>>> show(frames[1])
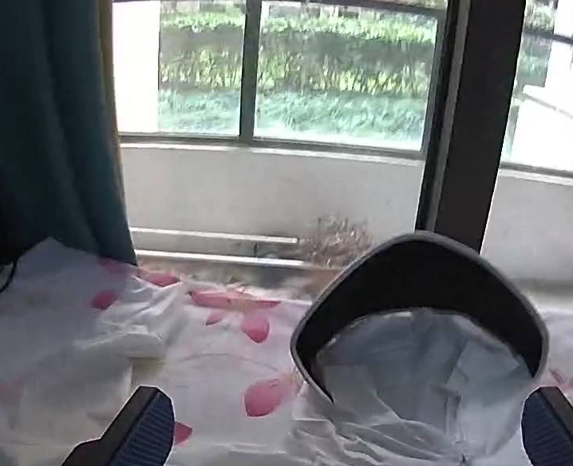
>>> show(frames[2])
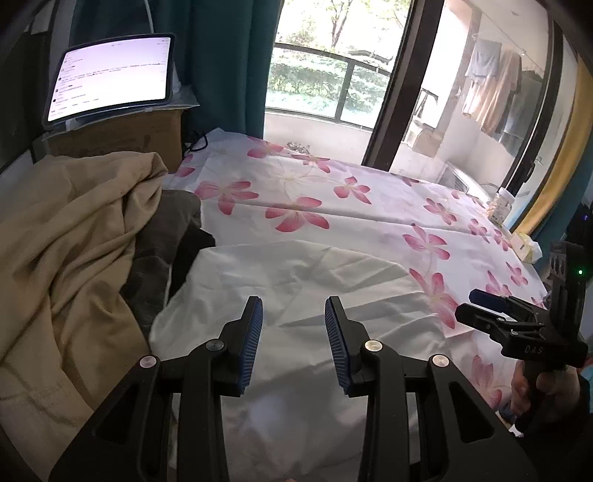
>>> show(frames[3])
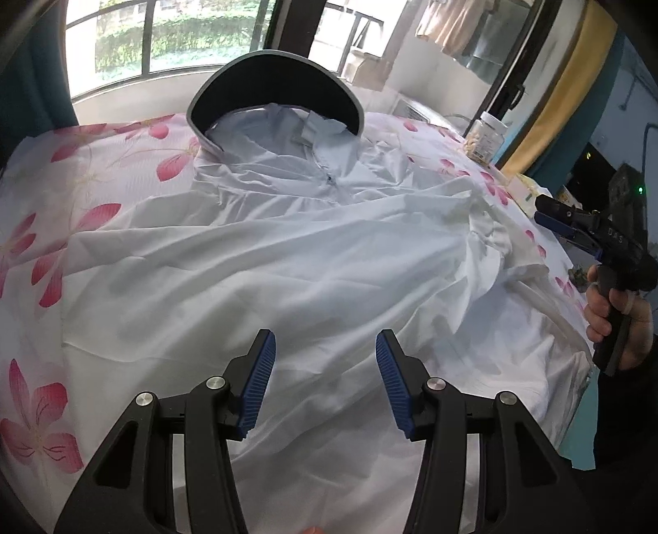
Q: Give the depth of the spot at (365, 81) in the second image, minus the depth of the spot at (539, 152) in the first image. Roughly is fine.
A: -0.39 meters
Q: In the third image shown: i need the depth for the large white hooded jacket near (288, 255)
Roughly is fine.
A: 0.18 meters
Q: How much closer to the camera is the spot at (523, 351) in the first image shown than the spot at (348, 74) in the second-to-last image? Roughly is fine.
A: 1.10 meters
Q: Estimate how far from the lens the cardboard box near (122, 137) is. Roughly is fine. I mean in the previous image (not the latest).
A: 0.27 meters
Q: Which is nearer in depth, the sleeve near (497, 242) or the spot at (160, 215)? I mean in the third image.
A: The spot at (160, 215)
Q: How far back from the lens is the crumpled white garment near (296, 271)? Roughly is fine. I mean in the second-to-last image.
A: 0.20 meters
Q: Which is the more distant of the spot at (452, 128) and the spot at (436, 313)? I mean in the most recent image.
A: The spot at (452, 128)
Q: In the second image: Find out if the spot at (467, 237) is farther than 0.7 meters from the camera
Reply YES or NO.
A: NO
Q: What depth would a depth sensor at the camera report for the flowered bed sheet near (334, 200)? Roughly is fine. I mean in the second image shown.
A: 0.41 meters
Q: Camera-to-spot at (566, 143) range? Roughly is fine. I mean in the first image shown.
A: 1.91 meters
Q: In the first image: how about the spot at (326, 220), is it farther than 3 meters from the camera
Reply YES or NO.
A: NO
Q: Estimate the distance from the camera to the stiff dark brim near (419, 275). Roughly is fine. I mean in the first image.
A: 0.46 meters
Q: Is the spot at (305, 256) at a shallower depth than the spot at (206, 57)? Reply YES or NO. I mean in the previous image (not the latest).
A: YES
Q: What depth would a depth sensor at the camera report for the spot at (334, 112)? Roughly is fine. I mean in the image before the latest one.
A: 1.79 meters
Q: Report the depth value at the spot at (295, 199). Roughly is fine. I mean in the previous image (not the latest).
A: 0.38 meters
